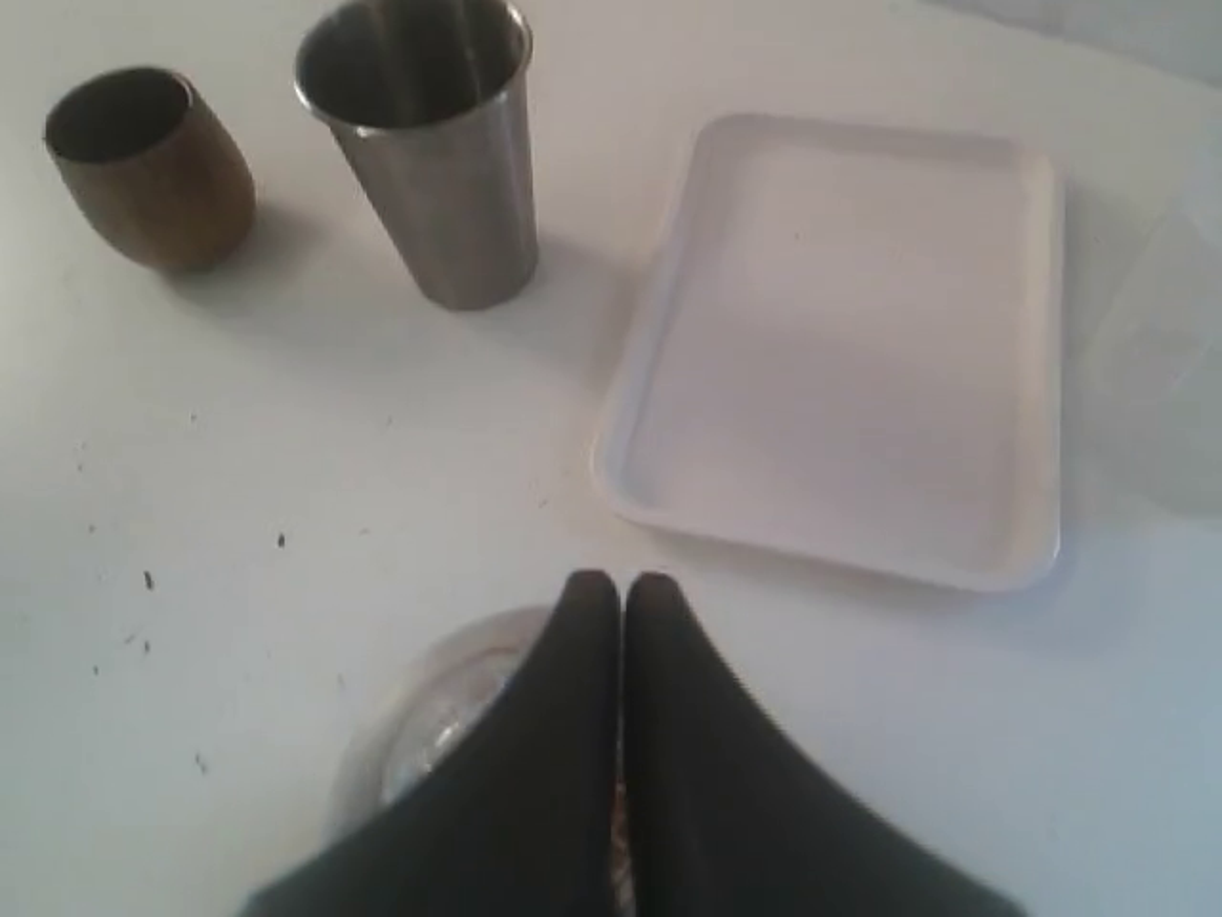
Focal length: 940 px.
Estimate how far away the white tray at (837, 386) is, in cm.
39.6
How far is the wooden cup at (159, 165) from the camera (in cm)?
41.3
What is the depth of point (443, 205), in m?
0.366
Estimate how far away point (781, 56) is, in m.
0.519
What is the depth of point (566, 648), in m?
0.095
